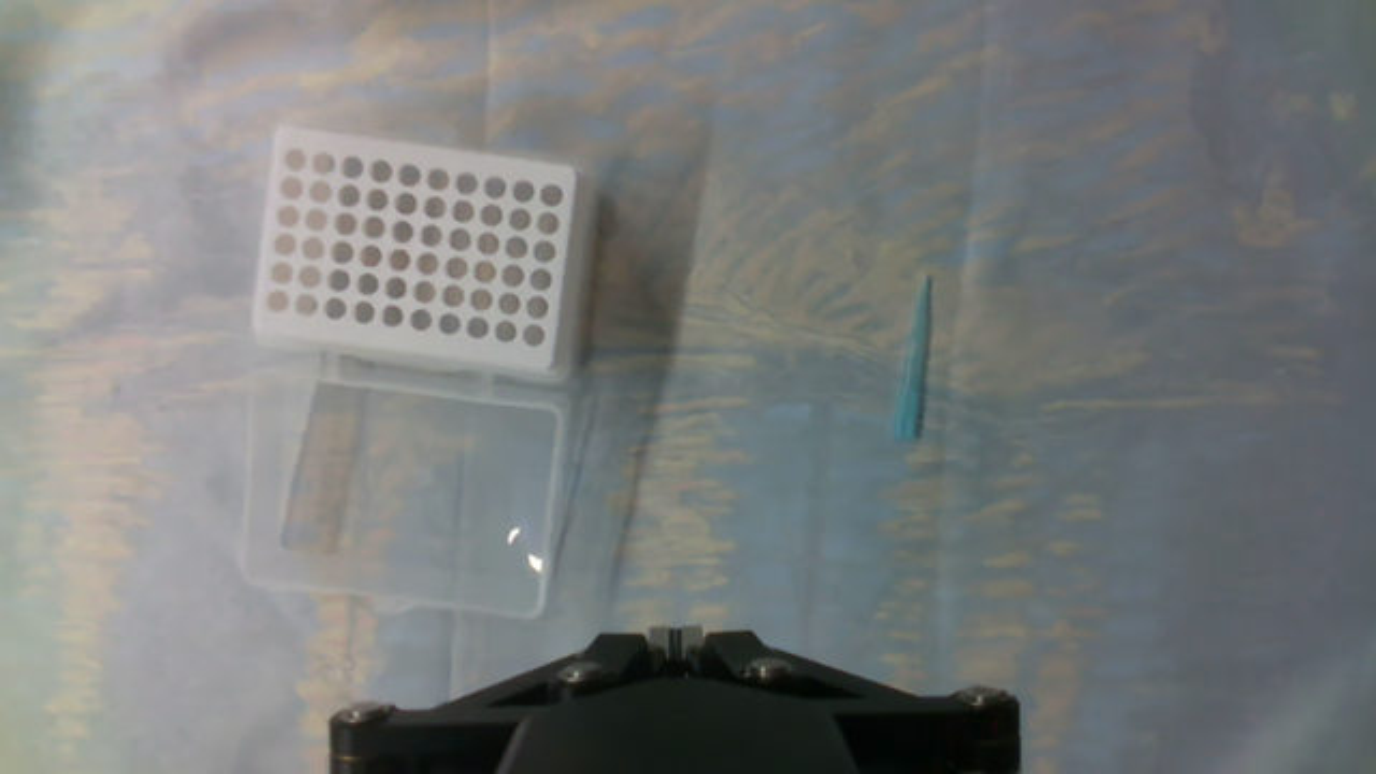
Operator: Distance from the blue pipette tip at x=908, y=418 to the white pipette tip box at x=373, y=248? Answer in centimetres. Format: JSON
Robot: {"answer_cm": 22.3}
